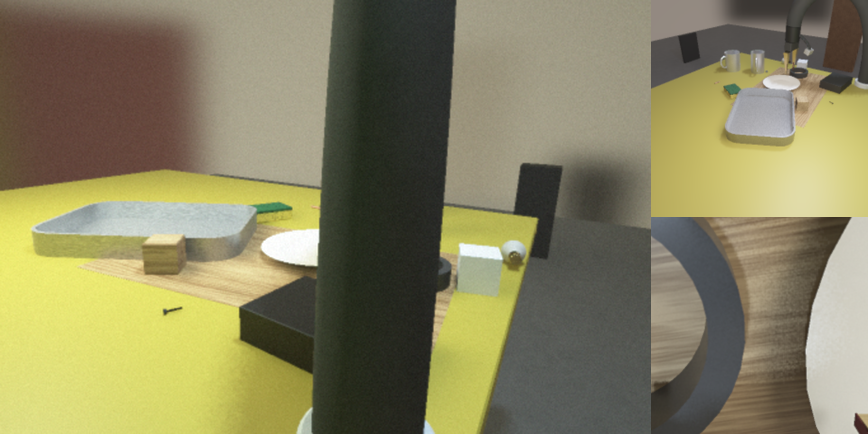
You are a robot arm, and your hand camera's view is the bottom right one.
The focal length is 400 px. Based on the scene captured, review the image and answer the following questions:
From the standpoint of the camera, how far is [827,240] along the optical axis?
13.6cm

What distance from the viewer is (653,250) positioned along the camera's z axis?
0.422ft

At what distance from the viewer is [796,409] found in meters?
0.161

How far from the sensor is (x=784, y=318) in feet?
0.476

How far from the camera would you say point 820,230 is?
13.4 cm
